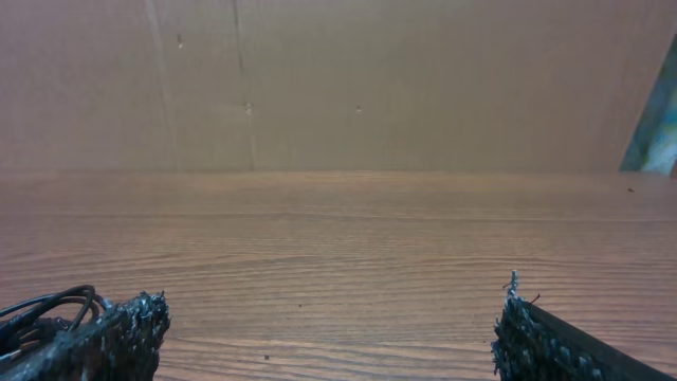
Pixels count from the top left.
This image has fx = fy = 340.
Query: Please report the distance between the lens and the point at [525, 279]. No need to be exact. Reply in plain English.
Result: Looks like 14 inches.
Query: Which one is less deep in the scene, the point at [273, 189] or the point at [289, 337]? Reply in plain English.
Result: The point at [289, 337] sits closer.
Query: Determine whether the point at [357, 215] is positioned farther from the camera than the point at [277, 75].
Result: No
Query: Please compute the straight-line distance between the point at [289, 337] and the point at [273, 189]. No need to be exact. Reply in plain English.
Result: Roughly 12 inches.
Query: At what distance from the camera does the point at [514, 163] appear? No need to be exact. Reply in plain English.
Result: The point at [514, 163] sits about 24 inches away.
